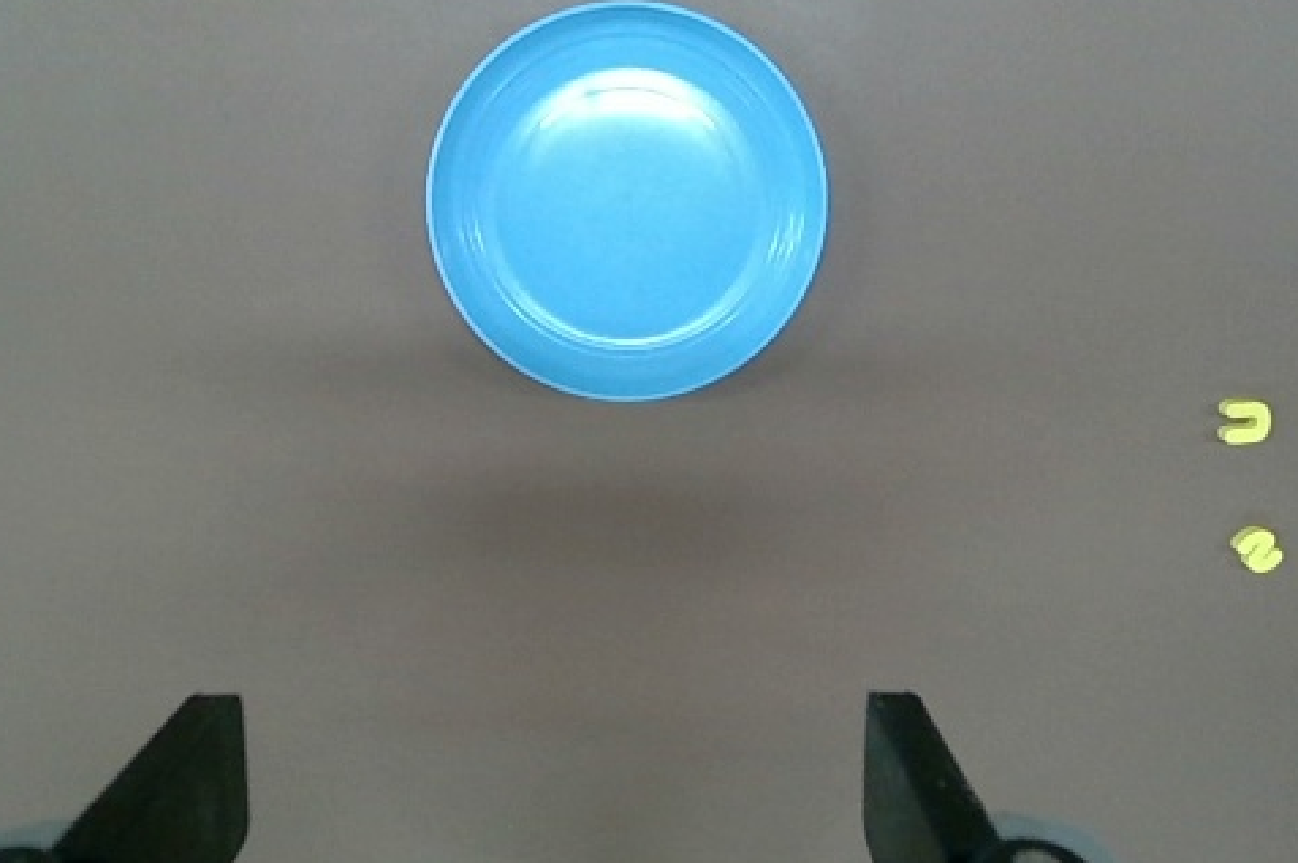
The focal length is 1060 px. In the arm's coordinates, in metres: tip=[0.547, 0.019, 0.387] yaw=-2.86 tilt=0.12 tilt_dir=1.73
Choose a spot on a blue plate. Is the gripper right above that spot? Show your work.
Blue plate: at (623, 199)
Where the gripper would land: (615, 288)
Gap right in the picture ~ 0.006 m
Gap up in the picture ~ 0.044 m
Picture right, in the arm's axes = (cos(yaw), sin(yaw)) = (cos(-2.86), sin(-2.86)) = (-0.961, -0.278)
Picture up, in the arm's axes = (-sin(yaw), cos(yaw)) = (0.278, -0.961)
Move = gap right * picture right + gap up * picture up = 0.006 * (-0.961, -0.278) + 0.044 * (0.278, -0.961) = (0.006, -0.044) m
New position = tip + move = (0.547, 0.019) + (0.006, -0.044) = (0.553, -0.025) m
Distance to move = sqrt(0.006**2 + (-0.044)**2) = 0.044 m
Lined up (within 0.02 m)? 0.044 >= 0.02, so no
